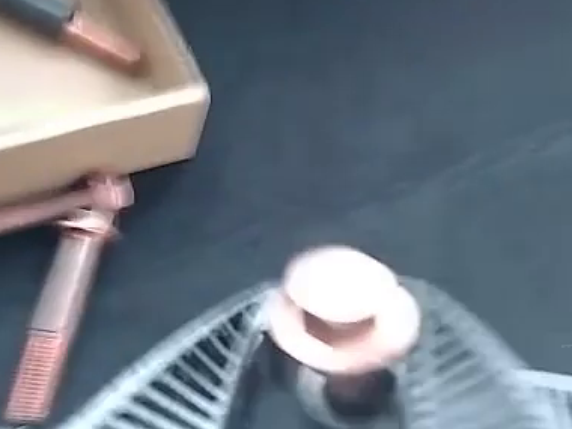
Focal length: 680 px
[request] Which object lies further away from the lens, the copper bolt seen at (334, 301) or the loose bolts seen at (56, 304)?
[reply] The loose bolts
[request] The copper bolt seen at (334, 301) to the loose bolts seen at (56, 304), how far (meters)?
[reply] 0.151 meters
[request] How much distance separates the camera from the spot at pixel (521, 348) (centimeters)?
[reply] 25.5 centimeters
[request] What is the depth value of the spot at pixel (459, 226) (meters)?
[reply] 0.272 meters
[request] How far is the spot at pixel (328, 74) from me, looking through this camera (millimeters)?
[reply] 294 millimeters
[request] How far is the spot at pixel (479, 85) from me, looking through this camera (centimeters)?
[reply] 30.8 centimeters
